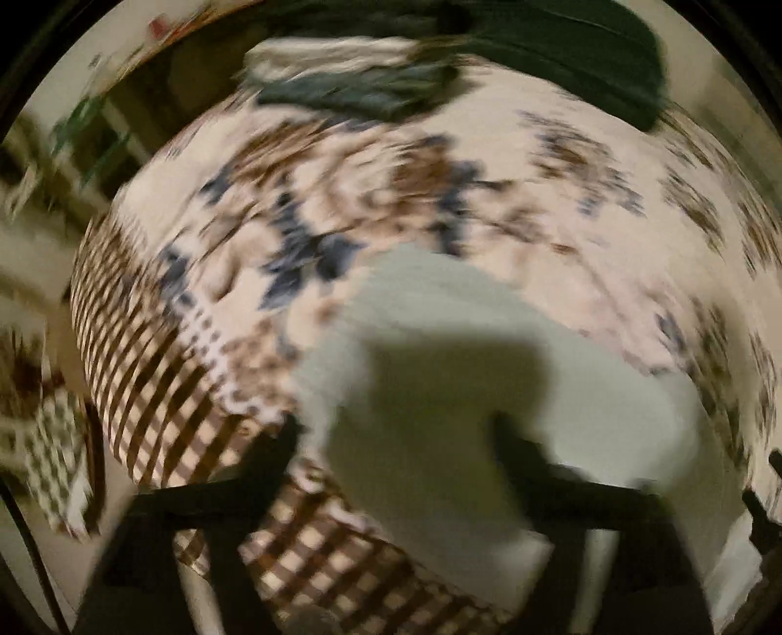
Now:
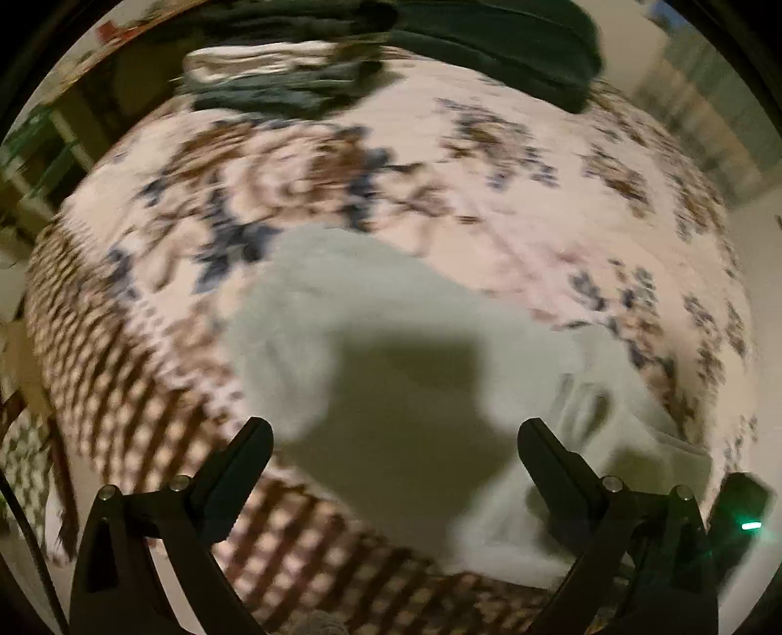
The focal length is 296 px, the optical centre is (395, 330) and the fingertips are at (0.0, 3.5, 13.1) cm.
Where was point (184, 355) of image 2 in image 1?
[244, 378]
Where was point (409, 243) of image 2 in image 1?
[506, 272]
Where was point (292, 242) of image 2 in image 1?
[387, 270]
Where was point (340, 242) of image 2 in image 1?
[439, 272]
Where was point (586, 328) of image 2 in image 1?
[669, 375]
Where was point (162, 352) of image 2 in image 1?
[219, 371]
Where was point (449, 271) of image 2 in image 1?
[547, 308]
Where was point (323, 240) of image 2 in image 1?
[420, 269]
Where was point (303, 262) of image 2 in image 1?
[402, 296]
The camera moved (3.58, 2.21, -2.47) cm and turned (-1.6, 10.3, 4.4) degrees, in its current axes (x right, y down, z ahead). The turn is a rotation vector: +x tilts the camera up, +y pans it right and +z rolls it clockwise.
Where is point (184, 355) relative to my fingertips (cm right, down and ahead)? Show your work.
Same point in image 1: (244, 378)
Lens distortion: large, but it mostly cancels out here
Corrected for the turn = (244, 378) rotated by (1.6, -10.3, -4.4) degrees = (175, 390)
Parallax in y = 390 - 355 = 35 px
Pixels from centre = 390 - 330 = 60 px
Depth = (focal length * move down - pixels from centre * move ahead) / parallax = (296 * 2.21 - 60 * (-2.47)) / 35 = (654.16 - (-148.2)) / 35 = 802.36 / 35 = 22.9 cm
Right of the camera ~ -20.1 cm
Down from the camera ~ 2.4 cm
Offset = (right, down, depth) - fingertips = (-20.1, 2.4, 22.9) - (0.0, 3.5, 13.1) = (-20.1, -1.1, 9.8) cm
Between the fingers? no
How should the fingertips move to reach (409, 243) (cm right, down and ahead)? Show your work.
Same point in image 1: (506, 272)
Lens distortion: too large to triangulate
Depth ~ 29.1 cm
Right of the camera ~ 1.5 cm
Down from the camera ~ -8.9 cm
Offset = (right, down, depth) - fingertips = (1.5, -8.9, 29.1) - (0.0, 3.5, 13.1) = (1.5, -12.4, 16.0) cm
Between the fingers? no
